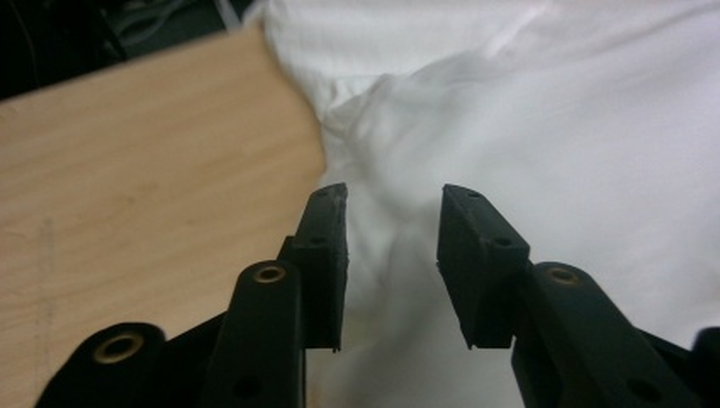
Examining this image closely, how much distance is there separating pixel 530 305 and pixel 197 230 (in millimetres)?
254

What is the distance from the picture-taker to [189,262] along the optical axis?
10.11 inches

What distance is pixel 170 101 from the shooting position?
366mm

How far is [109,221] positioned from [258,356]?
29.4 centimetres

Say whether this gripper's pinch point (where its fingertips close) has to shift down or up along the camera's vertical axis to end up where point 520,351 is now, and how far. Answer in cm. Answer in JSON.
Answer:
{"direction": "down", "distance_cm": 2.2}

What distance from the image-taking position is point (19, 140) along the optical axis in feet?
1.17

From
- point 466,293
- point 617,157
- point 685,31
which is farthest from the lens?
point 685,31

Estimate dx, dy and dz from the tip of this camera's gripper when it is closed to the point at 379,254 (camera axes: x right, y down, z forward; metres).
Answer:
(0.003, 0.026, 0.133)

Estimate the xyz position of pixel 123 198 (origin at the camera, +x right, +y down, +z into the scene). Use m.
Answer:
(-0.193, -0.005, 0.298)

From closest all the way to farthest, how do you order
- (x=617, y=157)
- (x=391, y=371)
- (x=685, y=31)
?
(x=391, y=371), (x=617, y=157), (x=685, y=31)

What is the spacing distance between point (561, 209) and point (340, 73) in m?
0.23

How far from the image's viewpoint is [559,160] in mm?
281

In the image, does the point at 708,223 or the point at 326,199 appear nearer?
the point at 326,199

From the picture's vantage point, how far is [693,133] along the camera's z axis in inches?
11.20

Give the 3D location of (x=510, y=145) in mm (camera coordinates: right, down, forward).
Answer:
(120, -47, 294)

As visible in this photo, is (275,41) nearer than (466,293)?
No

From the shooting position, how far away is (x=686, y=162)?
10.61 inches

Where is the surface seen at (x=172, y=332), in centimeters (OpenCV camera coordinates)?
(-11.7, 8.0, 22.9)

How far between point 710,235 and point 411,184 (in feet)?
0.64

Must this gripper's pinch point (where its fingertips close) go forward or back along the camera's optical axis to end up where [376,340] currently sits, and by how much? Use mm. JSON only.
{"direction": "forward", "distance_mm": 105}

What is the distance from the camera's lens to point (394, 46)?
374mm

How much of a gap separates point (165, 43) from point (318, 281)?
6.309ft

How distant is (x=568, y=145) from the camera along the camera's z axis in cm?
28.8

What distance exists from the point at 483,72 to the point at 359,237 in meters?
0.21

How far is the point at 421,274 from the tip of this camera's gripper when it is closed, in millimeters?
130

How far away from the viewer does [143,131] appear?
34.3 centimetres

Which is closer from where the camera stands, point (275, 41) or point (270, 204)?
point (270, 204)
